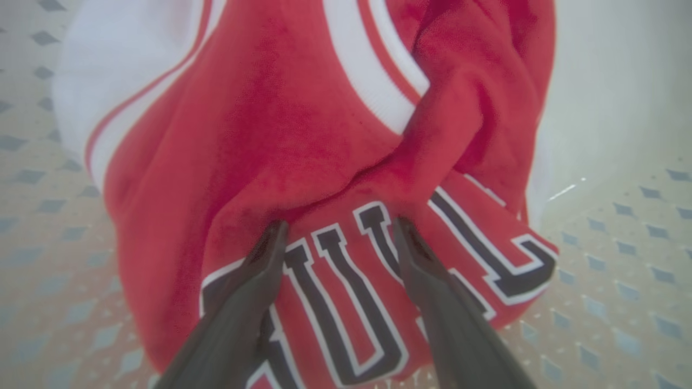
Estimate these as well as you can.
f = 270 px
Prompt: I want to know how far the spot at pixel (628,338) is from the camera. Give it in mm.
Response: 209mm

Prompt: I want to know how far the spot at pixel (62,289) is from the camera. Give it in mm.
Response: 104mm

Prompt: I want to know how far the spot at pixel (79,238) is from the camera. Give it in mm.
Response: 116mm

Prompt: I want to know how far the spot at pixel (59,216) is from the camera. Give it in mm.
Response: 113mm

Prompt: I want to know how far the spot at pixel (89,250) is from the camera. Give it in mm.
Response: 118mm

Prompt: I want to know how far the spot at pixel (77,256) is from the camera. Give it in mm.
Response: 113mm

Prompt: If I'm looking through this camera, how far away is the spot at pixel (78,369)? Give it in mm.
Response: 96mm

